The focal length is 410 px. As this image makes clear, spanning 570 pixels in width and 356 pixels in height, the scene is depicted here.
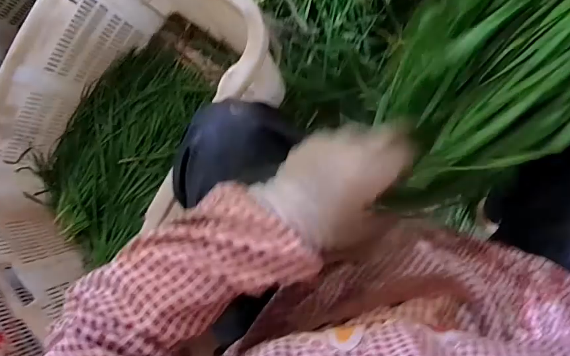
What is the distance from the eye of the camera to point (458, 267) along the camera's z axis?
1.312 ft

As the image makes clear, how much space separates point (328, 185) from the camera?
312mm

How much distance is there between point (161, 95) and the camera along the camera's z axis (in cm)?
90.0

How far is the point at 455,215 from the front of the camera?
0.770 metres

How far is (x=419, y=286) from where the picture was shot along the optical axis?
0.360 metres

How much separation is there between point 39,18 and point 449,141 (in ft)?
2.566

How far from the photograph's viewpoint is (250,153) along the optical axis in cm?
41.3

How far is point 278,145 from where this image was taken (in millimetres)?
421

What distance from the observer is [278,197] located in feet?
1.059

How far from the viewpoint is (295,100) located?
80.8 centimetres

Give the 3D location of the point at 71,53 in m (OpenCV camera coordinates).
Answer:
(-0.483, -0.243, 0.774)

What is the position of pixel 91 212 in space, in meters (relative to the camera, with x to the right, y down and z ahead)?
(-0.447, 0.090, 0.855)

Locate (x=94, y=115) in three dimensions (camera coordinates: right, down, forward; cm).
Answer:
(-45.1, -12.5, 86.7)

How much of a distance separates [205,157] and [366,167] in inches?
6.98
